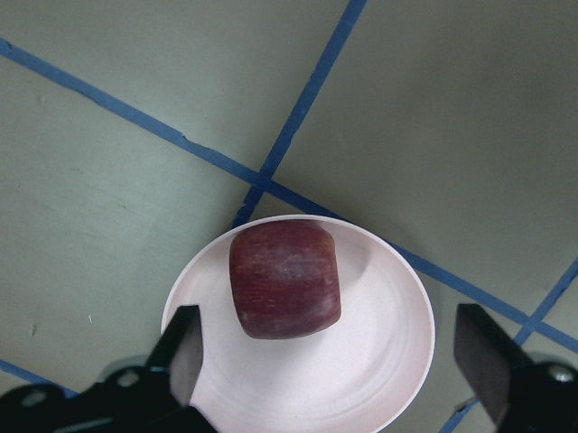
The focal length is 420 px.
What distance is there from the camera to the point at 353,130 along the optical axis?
291mm

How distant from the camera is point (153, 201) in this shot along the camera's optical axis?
305 mm

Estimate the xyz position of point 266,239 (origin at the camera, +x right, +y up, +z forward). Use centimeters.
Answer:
(-1.8, -1.5, 25.3)

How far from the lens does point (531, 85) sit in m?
0.28

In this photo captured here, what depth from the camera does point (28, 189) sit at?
30.4cm

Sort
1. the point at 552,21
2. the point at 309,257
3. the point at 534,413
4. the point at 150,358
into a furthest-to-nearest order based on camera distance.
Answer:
the point at 552,21, the point at 309,257, the point at 150,358, the point at 534,413

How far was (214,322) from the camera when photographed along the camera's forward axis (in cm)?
32.5

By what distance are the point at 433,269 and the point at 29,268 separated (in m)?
0.31

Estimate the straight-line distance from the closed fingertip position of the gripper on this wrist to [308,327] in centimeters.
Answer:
9.4

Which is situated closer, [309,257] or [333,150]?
[309,257]

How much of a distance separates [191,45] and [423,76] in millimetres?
155

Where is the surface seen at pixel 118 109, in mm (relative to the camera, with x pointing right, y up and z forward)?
(-121, 72, 288)

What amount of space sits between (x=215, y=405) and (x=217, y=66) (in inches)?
10.09

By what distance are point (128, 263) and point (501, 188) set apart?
0.917 ft

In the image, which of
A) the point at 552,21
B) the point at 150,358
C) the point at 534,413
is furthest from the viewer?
the point at 552,21

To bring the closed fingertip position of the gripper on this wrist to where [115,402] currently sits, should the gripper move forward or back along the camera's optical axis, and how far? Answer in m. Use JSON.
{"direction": "back", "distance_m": 0.068}

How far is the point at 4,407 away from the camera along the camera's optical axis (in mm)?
90

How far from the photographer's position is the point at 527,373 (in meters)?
0.10

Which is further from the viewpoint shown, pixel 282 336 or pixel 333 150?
pixel 333 150

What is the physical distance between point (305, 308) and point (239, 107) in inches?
5.57

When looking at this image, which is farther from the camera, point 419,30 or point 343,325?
point 343,325

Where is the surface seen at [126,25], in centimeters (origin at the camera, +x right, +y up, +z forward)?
(-11.0, 12.3, 27.4)

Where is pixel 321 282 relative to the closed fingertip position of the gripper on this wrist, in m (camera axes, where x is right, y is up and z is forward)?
(0.003, 0.000, 0.083)

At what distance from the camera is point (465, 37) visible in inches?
10.83

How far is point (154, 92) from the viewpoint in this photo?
0.28 meters

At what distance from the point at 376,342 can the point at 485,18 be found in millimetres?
243

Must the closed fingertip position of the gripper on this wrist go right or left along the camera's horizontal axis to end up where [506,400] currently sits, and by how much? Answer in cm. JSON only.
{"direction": "right", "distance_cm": 2.9}
